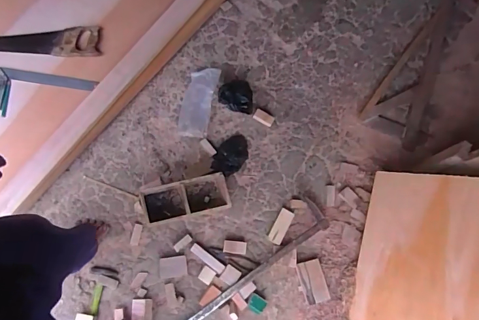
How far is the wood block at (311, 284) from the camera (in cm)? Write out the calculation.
Opposite edges: (306, 260), (319, 304)
Physical size ≈ 16.0 cm
Size in pixels = √((319 − 306)² + (304 − 260)²) = 46 px
Focal length ≈ 380 px
Distance = focal length × physical size ÷ size in pixels = 380 × 16.0 ÷ 46 = 132.2 cm
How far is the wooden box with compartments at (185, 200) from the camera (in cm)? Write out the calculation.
Opposite edges: (141, 208), (228, 190)
Physical size ≈ 31.5 cm
Size in pixels = √((228 − 141)² + (208 − 190)²) = 89 px
Distance = focal length × physical size ÷ size in pixels = 380 × 31.5 ÷ 89 = 134.5 cm
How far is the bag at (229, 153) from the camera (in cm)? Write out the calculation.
Opposite edges: (229, 136), (229, 176)
Physical size ≈ 14.7 cm
Size in pixels = 176 − 136 = 40 px
Distance = focal length × physical size ÷ size in pixels = 380 × 14.7 ÷ 40 = 139.7 cm
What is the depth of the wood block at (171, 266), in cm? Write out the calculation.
Opposite edges: (158, 267), (187, 267)
Physical size ≈ 10.0 cm
Size in pixels = 187 − 158 = 29 px
Distance = focal length × physical size ÷ size in pixels = 380 × 10.0 ÷ 29 = 131.0 cm
